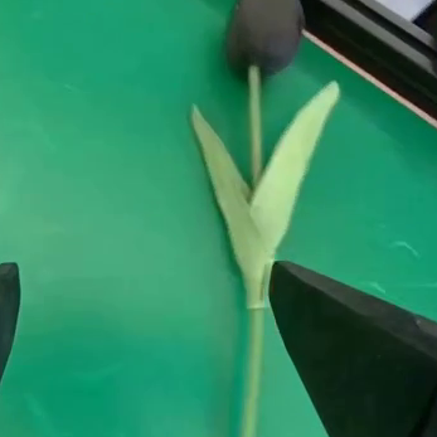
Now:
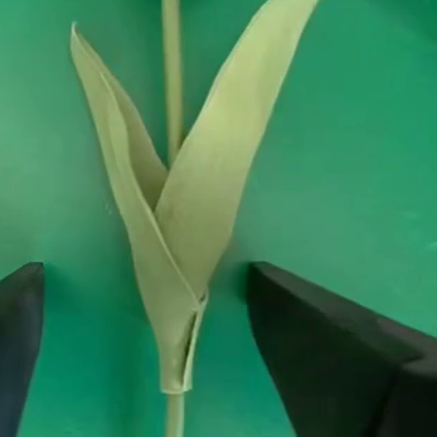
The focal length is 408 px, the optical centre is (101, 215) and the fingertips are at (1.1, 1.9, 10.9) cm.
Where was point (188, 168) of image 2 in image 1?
[265, 190]
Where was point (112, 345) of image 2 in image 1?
[214, 290]
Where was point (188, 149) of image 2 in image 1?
[265, 179]
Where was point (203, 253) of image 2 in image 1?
[274, 230]
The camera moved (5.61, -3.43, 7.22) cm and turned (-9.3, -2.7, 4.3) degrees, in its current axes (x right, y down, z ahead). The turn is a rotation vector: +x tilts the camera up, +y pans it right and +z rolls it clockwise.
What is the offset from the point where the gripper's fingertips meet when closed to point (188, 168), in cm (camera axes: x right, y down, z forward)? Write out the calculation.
Match in image 1: (265, 190)
Lens distortion: small
Without the rotation = (265, 190) rotated by (9.3, 2.7, -4.3) degrees = (287, 107)
Parallax in x = 287 − 188 = 99 px
Pixels from centre = 287 − 101 = 186 px
Depth = (focal length × move right − pixels from centre × move ahead) / parallax = (408 × 5.61 − 186 × 7.22) / 99 = (2288.88 − 1342.92) / 99 = 945.96 / 99 = 9.6 cm
Right of the camera = (x − centre x) × depth / focal length = (188 − 101) × 9.6 / 408 = 2.0 cm
Down from the camera = (y − centre y) × depth / focal length = (168 − 215) × 9.6 / 408 = -1.1 cm
From the fingertips = (right, down, depth) − fingertips = (2.0, -1.1, 9.6) − (1.1, 1.9, 10.9) = (0.9, -3.0, -1.3) cm
Between the fingers? no
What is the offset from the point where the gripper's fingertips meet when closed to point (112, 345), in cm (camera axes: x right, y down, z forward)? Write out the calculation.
Match in image 1: (214, 290)
Lens distortion: small
Without the rotation = (214, 290) rotated by (9.3, 2.7, -4.3) degrees = (236, 214)
Parallax in y = 214 − 345 = -131 px
Pixels from centre = 214 − 215 = -1 px
Depth = (focal length × move down − pixels from centre × move ahead) / parallax = (408 × (-3.43) − (-1) × 7.22) / (-131) = (-1399.44 − (-7.22)) / (-131) = -1392.22 / (-131) = 10.6 cm
Right of the camera = (x − centre x) × depth / focal length = (112 − 101) × 10.6 / 408 = 0.3 cm
Down from the camera = (y − centre y) × depth / focal length = (345 − 215) × 10.6 / 408 = 3.4 cm
From the fingertips = (right, down, depth) − fingertips = (0.3, 3.4, 10.6) − (1.1, 1.9, 10.9) = (-0.8, 1.5, -0.3) cm
Between the fingers? maybe
